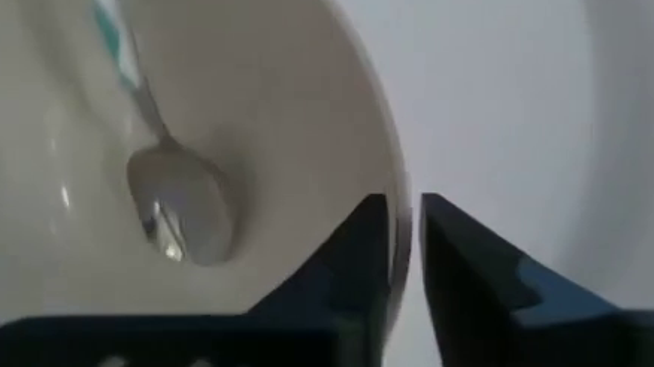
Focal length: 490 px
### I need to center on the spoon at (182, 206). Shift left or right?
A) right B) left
B

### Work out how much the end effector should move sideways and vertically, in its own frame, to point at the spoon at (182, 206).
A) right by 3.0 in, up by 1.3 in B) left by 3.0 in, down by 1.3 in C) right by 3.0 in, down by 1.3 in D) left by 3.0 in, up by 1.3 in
B

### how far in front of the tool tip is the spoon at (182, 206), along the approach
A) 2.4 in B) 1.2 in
A

